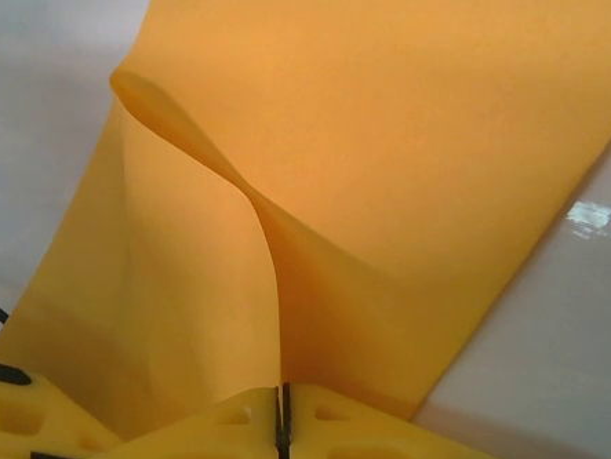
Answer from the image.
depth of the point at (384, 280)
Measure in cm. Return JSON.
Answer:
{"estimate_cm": 8.6}
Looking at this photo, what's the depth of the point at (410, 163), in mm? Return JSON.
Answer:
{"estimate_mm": 84}
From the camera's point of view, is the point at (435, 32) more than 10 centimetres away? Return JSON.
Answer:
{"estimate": false}
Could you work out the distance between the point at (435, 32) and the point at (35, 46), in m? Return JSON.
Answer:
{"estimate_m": 0.119}
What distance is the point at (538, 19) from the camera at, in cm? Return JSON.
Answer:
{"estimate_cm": 7.3}
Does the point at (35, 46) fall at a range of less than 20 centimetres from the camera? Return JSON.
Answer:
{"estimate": true}
